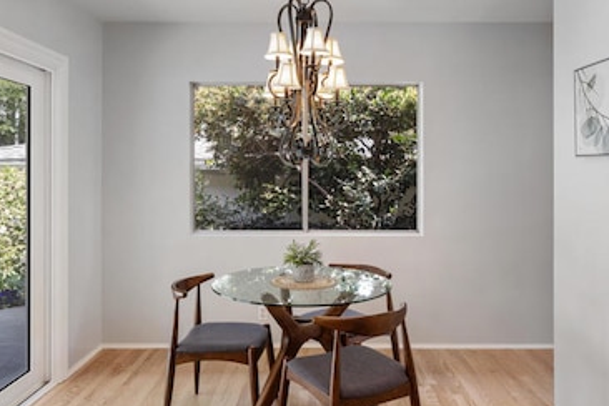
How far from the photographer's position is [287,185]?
4.53 metres

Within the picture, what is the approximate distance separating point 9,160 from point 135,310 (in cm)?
164

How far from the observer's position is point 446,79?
4.40 meters

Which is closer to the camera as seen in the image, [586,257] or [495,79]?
[586,257]

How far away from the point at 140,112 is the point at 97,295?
142cm

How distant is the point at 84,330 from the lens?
411cm

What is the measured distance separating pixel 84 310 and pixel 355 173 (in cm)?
224

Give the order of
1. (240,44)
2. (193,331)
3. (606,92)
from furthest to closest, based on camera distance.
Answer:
(240,44) > (193,331) > (606,92)

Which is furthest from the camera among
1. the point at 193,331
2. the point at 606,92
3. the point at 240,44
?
the point at 240,44

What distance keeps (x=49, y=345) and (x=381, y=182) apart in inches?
103

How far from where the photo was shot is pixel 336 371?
2.36 metres

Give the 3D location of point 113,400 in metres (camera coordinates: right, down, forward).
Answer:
(-1.12, 1.15, 3.40)

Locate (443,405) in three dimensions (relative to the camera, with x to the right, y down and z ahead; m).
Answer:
(0.79, 1.16, 3.36)

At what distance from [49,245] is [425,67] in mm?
2940

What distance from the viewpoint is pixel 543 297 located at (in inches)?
175

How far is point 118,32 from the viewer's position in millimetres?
4389

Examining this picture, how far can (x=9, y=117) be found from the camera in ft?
10.6

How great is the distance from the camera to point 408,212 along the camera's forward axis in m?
4.54

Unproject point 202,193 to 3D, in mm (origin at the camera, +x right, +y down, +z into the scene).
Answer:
(-802, -73, 4531)

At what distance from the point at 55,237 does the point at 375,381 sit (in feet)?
7.53

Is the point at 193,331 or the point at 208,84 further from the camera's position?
the point at 208,84

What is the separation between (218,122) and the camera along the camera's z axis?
4.51m

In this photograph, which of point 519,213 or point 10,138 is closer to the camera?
point 10,138
